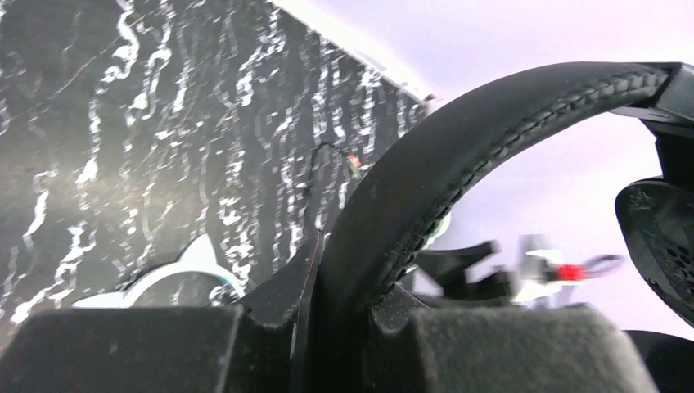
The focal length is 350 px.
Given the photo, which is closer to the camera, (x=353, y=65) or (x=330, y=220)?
(x=330, y=220)

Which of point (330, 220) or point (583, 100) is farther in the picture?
point (330, 220)

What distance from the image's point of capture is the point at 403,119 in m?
0.886

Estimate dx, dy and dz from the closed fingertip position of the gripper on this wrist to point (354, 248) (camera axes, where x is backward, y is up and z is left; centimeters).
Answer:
(6.8, 0.7, -0.6)

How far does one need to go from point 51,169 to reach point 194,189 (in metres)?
0.163

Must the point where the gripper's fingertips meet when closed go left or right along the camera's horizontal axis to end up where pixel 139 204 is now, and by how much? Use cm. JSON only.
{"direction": "left", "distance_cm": 25.6}

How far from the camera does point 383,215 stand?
0.079m

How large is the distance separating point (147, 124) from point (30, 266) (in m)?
0.207

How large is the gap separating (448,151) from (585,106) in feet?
0.102

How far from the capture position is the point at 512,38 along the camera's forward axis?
708 mm

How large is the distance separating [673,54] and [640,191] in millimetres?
825

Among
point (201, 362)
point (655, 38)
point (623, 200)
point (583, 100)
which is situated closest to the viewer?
point (201, 362)

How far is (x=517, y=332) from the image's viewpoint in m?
0.033

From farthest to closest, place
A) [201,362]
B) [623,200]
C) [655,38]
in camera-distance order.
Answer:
[655,38] → [623,200] → [201,362]

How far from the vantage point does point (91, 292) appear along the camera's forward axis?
0.411 m

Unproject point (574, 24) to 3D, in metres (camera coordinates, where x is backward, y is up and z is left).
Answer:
(-0.647, 0.326, -0.433)

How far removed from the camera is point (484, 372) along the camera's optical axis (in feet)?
0.100

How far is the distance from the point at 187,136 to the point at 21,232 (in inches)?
8.50

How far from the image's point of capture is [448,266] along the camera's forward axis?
48.3 cm

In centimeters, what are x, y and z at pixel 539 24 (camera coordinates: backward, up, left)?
(-65.9, 33.1, -37.5)

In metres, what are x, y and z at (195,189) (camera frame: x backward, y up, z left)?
(-0.503, 0.015, 0.207)

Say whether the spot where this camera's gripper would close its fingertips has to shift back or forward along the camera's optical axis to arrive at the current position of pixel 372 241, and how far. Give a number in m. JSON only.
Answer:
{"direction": "back", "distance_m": 0.072}

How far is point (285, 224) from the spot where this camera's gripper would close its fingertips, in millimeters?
475

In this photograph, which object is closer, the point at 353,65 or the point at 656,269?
the point at 656,269

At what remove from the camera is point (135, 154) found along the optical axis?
1.474 feet

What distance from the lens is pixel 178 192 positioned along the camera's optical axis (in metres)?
0.486

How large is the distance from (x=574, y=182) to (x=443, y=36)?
40.8 cm
